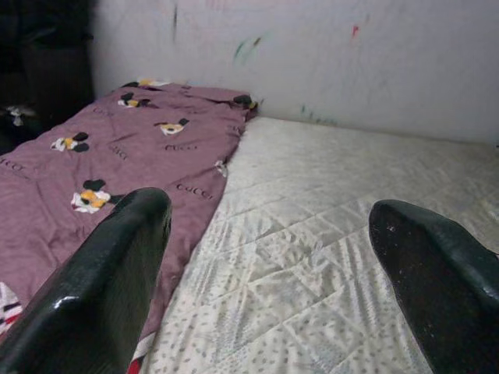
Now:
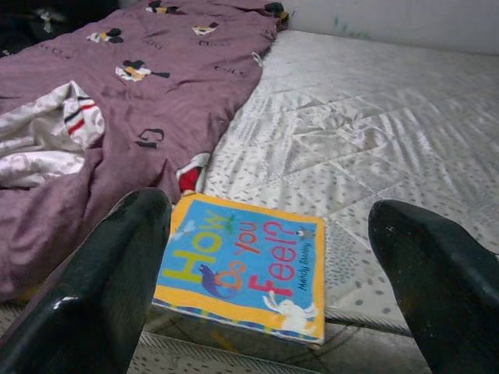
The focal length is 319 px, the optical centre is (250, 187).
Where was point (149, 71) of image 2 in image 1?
[108, 196]
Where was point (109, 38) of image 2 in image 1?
[75, 145]
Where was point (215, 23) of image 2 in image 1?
[185, 119]
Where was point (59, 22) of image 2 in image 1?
[30, 117]
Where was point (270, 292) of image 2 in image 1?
out of view
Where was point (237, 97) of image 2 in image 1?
[195, 231]
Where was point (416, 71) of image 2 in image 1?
[379, 169]
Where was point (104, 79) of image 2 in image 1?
[58, 213]
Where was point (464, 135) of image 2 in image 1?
hidden
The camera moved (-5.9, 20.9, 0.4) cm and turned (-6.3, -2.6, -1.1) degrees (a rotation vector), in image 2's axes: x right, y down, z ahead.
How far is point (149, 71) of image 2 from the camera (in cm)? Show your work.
In image 1: (108, 196)
Lens distortion: small
Corrected for the turn = (108, 196) rotated by (6.3, 2.6, 1.1) degrees = (125, 158)
Disparity in y = 158 − 71 = 87 px
Pixels from centre = 158 − 187 = -29 px
Depth = (focal length × move down − pixels from centre × move ahead) / disparity = (319 × 20.9 − (-29) × 0.4) / 87 = (6667.1 − (-11.6)) / 87 = 6678.7 / 87 = 76.8 cm
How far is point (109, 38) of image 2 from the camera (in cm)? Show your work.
In image 1: (75, 145)
Lens distortion: small
Corrected for the turn = (75, 145) rotated by (6.3, 2.6, 1.1) degrees = (91, 107)
Disparity in y = 107 − 38 = 69 px
Pixels from centre = 107 − 187 = -80 px
Depth = (focal length × move down − pixels from centre × move ahead) / disparity = (319 × 20.9 − (-80) × 0.4) / 69 = (6667.1 − (-32)) / 69 = 6699.1 / 69 = 97.1 cm
